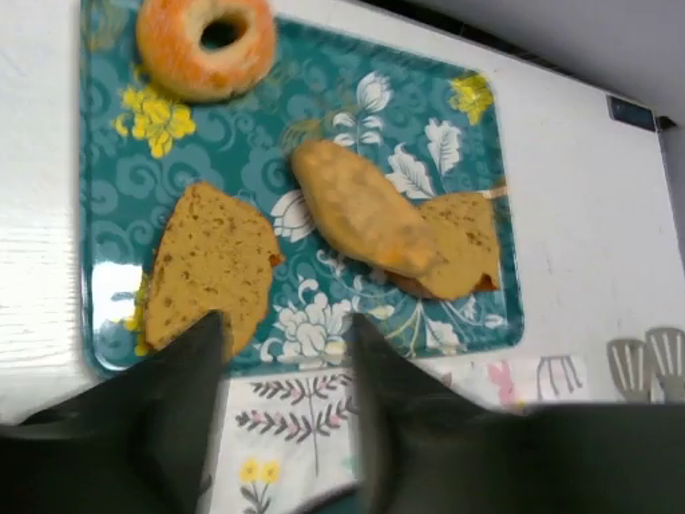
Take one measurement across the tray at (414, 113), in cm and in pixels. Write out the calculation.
Physical size ≈ 26.9 cm
Opposite edges: (301, 23), (301, 367)
Size in the image = 367 - 23 = 344 px
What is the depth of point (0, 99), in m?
0.310
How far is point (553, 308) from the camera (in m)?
0.529
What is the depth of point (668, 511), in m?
0.030
